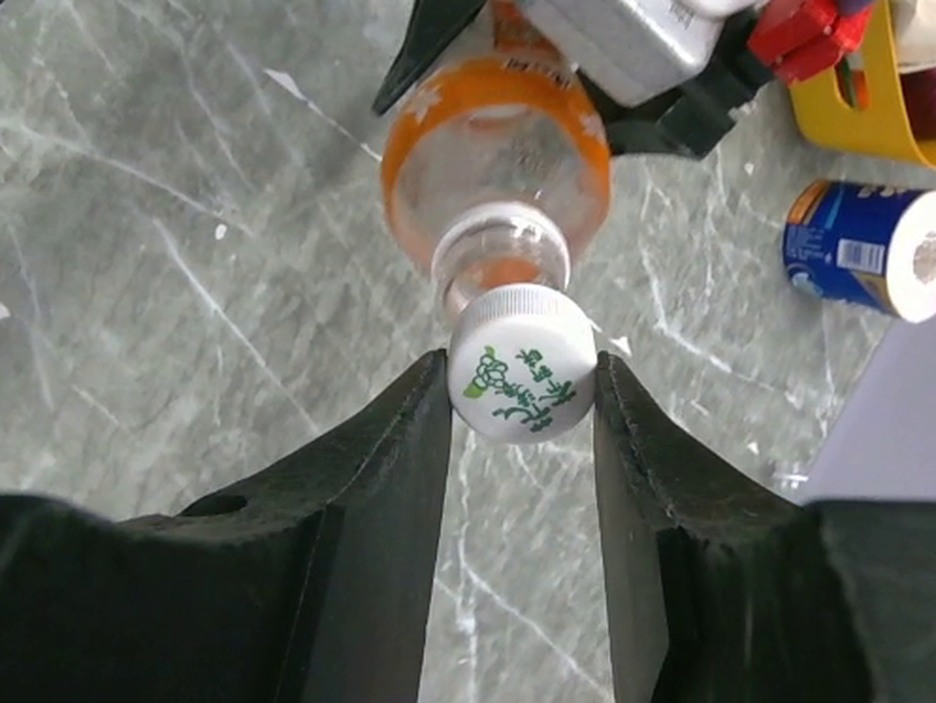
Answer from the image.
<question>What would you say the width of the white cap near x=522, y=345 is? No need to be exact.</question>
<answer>27 mm</answer>
